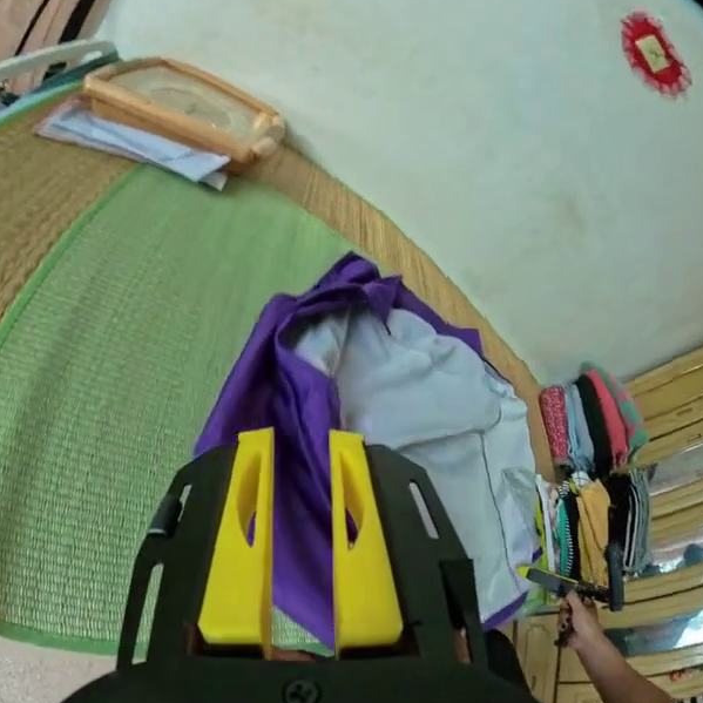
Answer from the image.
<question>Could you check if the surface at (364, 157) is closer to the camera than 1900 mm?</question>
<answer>Yes</answer>
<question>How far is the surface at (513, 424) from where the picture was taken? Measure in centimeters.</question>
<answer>81.9 cm</answer>
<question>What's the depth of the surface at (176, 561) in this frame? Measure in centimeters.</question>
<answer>5.9 cm</answer>
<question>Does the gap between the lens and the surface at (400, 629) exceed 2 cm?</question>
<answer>Yes</answer>
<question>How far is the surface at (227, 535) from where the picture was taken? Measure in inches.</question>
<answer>2.7 in</answer>
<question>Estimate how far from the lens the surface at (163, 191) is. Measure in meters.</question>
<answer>0.377 m</answer>
